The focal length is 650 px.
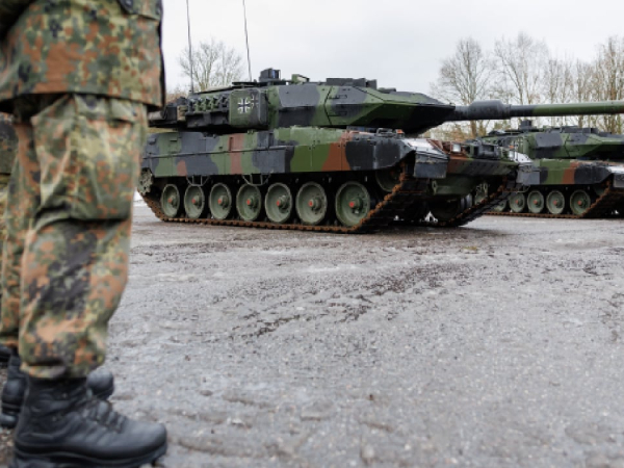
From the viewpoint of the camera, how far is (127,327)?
3.11m

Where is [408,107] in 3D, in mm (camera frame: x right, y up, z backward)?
(1528, 2009, -10328)

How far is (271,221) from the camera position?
11.1 meters

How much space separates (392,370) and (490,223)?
11195 mm

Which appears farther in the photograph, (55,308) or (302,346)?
(302,346)

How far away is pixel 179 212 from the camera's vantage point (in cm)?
1314

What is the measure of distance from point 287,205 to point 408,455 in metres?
9.18

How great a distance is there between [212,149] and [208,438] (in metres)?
10.2

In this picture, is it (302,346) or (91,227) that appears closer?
(91,227)

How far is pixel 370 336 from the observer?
3004 millimetres

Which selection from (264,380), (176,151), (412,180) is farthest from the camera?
(176,151)

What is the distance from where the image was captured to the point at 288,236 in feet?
29.6

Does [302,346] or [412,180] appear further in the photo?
[412,180]

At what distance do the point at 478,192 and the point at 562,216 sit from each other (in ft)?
16.7

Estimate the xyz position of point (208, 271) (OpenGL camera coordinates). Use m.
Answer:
(-0.82, -0.30, -5.09)

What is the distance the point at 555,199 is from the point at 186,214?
29.2ft

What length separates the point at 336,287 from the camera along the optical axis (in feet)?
14.3

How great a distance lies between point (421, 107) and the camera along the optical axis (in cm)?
1051

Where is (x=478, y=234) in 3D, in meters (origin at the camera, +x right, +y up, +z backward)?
(2.42, -0.01, -9.44)

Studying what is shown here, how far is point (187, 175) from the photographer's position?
12.3 metres

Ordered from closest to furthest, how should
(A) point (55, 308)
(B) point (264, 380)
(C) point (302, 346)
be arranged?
(A) point (55, 308)
(B) point (264, 380)
(C) point (302, 346)

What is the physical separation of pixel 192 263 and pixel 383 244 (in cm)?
271

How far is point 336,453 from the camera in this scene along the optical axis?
5.61 ft
